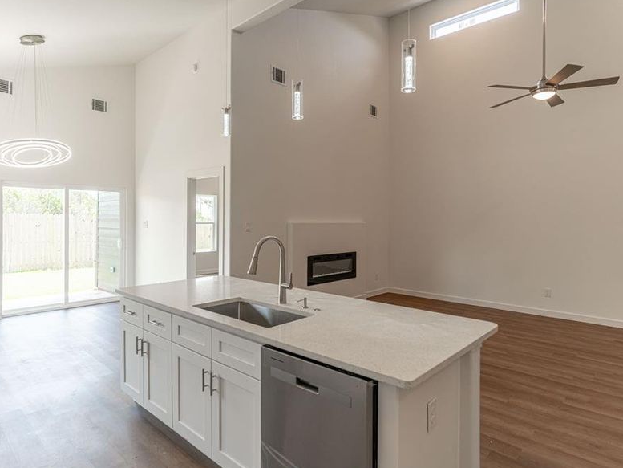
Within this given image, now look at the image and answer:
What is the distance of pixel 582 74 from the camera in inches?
212

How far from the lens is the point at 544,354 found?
4164 mm

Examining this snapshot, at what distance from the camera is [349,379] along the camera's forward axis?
1.44m

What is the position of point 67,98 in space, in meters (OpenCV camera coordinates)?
(-3.72, -2.07, 5.99)

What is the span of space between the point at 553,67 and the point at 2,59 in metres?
7.29

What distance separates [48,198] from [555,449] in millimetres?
6734

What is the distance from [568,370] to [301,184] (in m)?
3.88

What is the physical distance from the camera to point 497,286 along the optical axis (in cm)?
626

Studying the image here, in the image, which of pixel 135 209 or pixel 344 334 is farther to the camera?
pixel 135 209

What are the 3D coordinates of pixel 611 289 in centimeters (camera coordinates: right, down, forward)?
(394, 73, 530)

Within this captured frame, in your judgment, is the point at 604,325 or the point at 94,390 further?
the point at 604,325

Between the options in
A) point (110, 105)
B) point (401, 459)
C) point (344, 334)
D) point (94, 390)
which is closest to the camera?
point (401, 459)

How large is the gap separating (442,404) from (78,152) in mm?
6476

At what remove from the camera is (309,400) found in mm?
1566

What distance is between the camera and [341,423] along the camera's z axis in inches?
57.1

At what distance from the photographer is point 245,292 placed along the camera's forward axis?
279cm

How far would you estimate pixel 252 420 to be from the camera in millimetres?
1875

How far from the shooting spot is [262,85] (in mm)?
5331

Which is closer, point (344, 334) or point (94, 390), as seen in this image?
point (344, 334)

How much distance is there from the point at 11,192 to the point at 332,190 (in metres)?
4.67

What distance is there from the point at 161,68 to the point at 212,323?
548 centimetres

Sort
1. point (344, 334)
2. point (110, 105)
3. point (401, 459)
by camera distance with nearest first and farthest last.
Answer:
point (401, 459) < point (344, 334) < point (110, 105)

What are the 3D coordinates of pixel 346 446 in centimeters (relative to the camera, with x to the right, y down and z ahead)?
(13, 76, 144)
